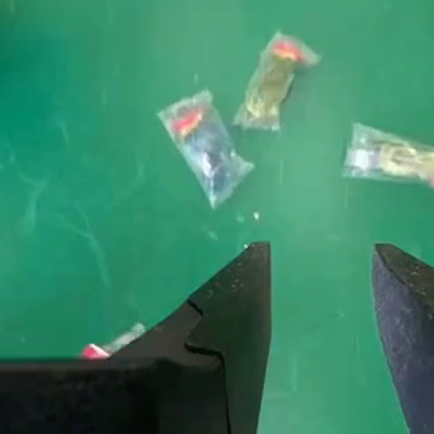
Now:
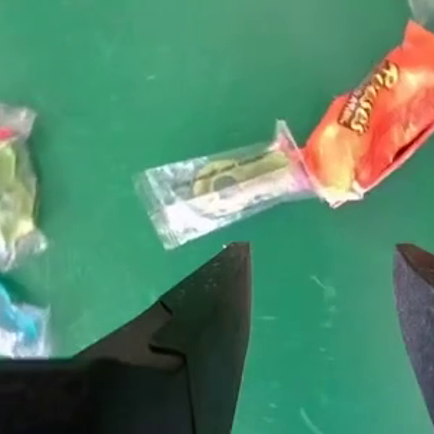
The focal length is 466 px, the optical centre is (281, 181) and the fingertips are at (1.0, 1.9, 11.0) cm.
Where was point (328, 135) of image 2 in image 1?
out of view
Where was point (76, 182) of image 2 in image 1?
[313, 105]
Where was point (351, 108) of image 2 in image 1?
out of view
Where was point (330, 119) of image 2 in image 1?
out of view
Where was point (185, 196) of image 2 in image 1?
[372, 149]
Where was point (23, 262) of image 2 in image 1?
[256, 129]
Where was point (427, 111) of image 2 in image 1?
out of view
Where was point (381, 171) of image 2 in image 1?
out of view
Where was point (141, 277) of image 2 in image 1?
[313, 182]
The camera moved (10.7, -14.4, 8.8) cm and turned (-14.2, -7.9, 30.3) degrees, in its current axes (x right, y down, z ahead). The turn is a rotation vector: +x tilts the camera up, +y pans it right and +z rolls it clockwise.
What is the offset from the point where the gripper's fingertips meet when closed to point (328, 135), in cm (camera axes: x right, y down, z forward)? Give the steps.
Match in image 1: out of view, so can't triangulate
Depth by eye ≈ 19.2 cm
Right of the camera = (x − centre x) × depth / focal length = (328 − 281) × 19.2 / 466 = 1.9 cm
Down from the camera = (y − centre y) × depth / focal length = (135 − 181) × 19.2 / 466 = -1.9 cm
From the fingertips = (right, down, depth) − fingertips = (1.9, -1.9, 19.2) − (1.0, 1.9, 11.0) = (0.9, -3.8, 8.2) cm
If I closed now, would that point be between the fingertips? no
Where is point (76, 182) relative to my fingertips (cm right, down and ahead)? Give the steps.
Match in image 1: (313, 105)
Lens distortion: small
Without the rotation = (313, 105) rotated by (14.2, 7.9, -30.3) degrees = (302, -42)
Disparity in x = 302 − 76 = 226 px
Pixels from centre = 302 − 281 = 21 px
Depth = (focal length × move right − pixels from centre × move ahead) / disparity = (466 × 10.7 − 21 × 8.8) / 226 = (4986.2 − 184.8) / 226 = 4801.4 / 226 = 21.2 cm
Right of the camera = (x − centre x) × depth / focal length = (76 − 281) × 21.2 / 466 = -9.3 cm
Down from the camera = (y − centre y) × depth / focal length = (182 − 181) × 21.2 / 466 = 0.0 cm
From the fingertips = (right, down, depth) − fingertips = (-9.3, 0.0, 21.2) − (1.0, 1.9, 11.0) = (-10.3, -1.9, 10.2) cm
If I closed now, would that point be between the fingertips? no
